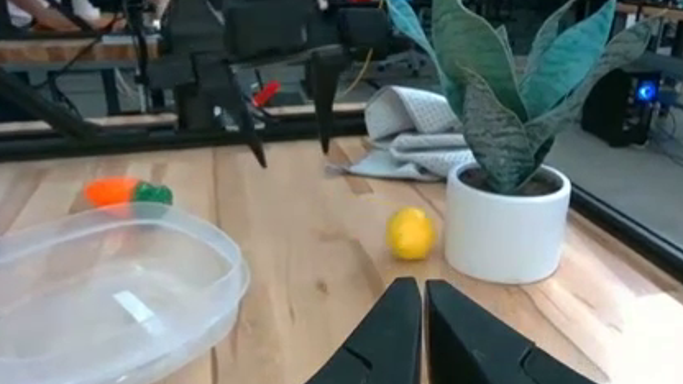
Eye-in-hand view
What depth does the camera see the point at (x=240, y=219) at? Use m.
Approx. 0.53m
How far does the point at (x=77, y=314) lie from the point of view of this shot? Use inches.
Approx. 15in
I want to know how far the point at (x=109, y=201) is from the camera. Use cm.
Approx. 53cm
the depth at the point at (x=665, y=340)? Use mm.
Approx. 344mm
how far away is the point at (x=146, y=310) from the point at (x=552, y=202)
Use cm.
Approx. 31cm
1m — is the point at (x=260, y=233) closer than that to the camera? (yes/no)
Yes
